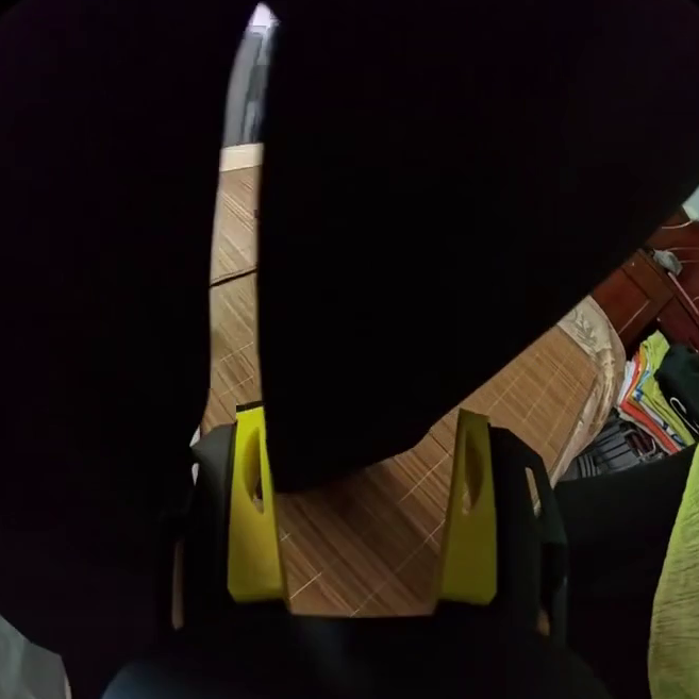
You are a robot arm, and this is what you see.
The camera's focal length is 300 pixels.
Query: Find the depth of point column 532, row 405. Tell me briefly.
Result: Point column 532, row 405 sits about 58.5 cm away.
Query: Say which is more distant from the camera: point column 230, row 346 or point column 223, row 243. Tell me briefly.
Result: The more distant is point column 223, row 243.
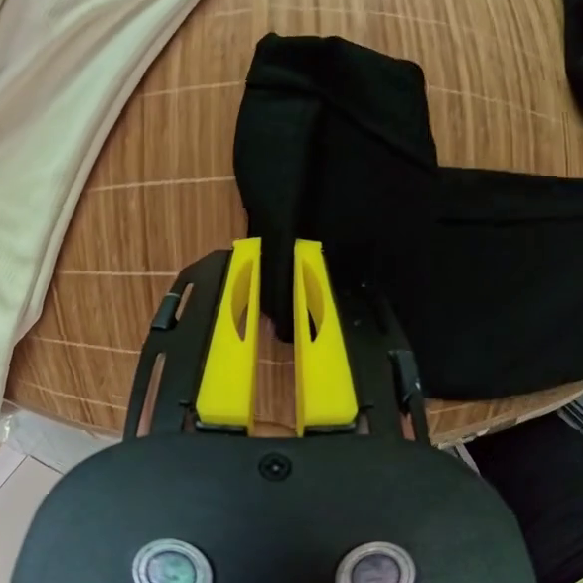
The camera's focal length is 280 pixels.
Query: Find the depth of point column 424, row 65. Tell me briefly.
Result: Point column 424, row 65 sits about 15.7 cm away.
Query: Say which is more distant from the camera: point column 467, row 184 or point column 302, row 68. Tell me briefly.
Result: The more distant is point column 467, row 184.
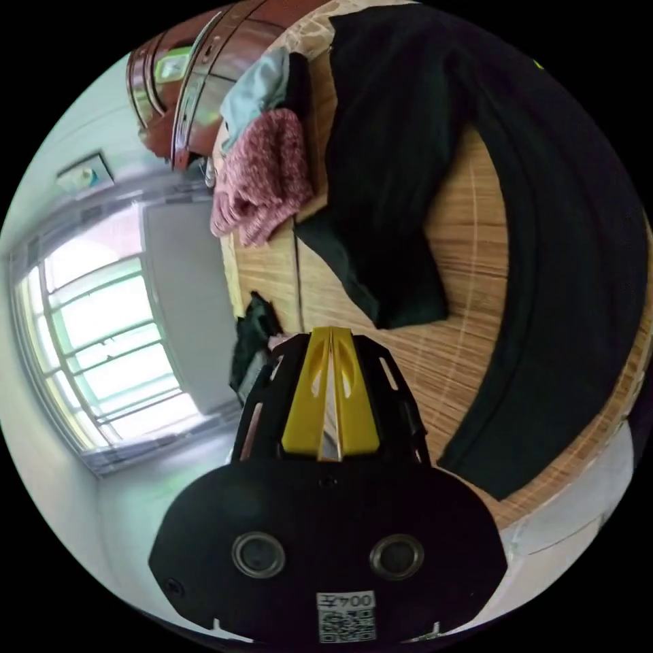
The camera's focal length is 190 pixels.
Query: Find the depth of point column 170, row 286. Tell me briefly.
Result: Point column 170, row 286 sits about 170.4 cm away.
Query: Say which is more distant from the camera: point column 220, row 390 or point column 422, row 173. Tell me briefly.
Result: The more distant is point column 220, row 390.
